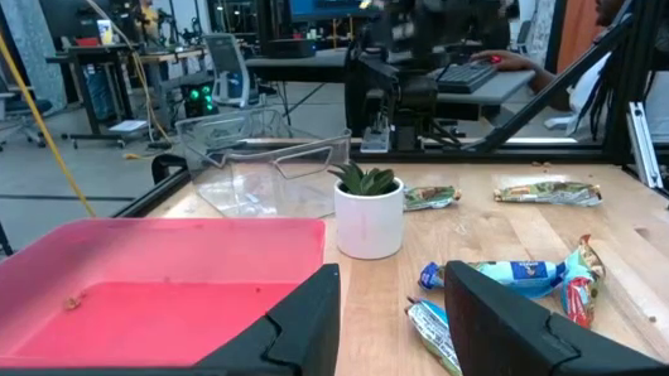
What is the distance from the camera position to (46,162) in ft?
12.947

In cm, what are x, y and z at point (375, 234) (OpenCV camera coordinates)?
(4.4, 4.8, 42.7)

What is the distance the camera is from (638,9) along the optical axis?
0.607 meters

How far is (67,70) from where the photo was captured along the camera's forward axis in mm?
5220

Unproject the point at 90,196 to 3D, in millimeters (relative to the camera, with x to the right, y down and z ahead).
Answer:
(-1816, 63, 3102)

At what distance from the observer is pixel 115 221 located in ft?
1.318

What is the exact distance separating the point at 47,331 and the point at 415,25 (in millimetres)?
504

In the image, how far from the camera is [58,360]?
0.320 meters

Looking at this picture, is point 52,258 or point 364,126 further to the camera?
point 364,126

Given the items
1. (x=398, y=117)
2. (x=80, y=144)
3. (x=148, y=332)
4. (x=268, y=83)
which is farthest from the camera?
(x=80, y=144)

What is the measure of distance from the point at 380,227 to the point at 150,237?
0.229m

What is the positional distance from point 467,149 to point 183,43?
491.4 cm

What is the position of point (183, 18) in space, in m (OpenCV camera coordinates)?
(-1.742, -1.965, 4.863)

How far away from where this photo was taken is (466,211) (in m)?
0.538

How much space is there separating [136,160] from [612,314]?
4131 millimetres

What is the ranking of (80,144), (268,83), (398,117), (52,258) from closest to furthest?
(52,258) → (398,117) → (268,83) → (80,144)

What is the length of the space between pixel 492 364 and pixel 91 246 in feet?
1.411

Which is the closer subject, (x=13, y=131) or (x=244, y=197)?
(x=244, y=197)

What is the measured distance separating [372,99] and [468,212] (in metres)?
0.611

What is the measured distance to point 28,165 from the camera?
3.882m

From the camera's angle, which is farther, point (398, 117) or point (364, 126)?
point (364, 126)

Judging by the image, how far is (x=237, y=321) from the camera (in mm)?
354

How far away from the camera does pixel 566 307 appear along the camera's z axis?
1.068 ft
